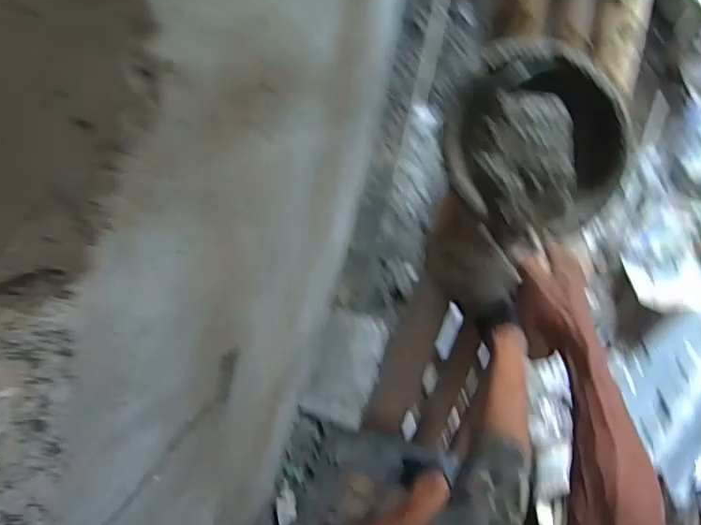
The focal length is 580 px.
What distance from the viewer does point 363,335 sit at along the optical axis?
2.815m

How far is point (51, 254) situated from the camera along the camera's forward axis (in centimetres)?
50.9

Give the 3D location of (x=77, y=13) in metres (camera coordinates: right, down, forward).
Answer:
(-0.231, -0.220, 0.430)

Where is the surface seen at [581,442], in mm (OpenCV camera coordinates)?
(213, 160, 474)

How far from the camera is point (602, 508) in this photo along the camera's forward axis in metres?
0.412

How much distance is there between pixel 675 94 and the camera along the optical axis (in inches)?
87.75

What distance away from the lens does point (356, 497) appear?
1196 mm

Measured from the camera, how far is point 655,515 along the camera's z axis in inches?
14.95

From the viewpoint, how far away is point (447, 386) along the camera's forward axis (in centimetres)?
109.4

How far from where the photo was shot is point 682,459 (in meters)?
1.966

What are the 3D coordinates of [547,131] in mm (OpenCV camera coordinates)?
(231, -147, 630)

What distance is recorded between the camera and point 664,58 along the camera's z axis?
87.02 inches
